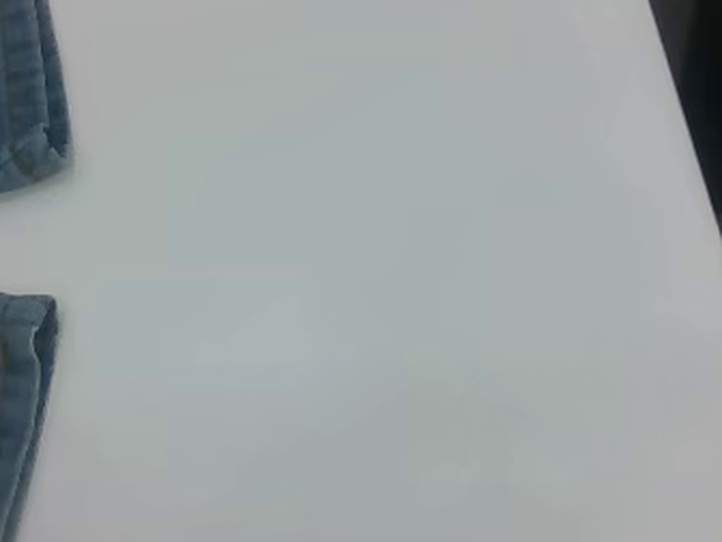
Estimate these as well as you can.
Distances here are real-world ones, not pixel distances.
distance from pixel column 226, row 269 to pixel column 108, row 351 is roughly 56 mm
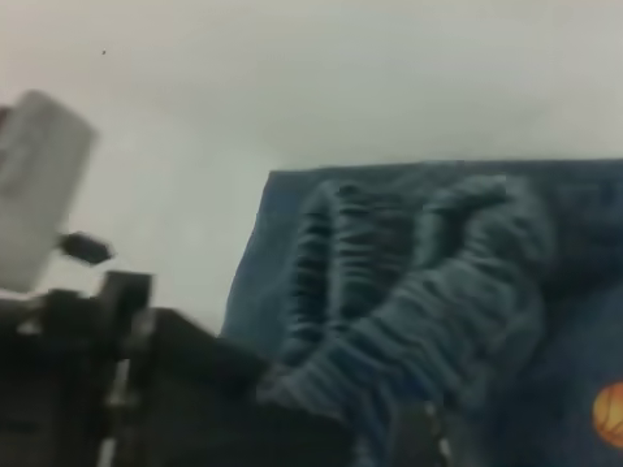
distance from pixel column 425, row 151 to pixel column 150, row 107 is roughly 223 mm
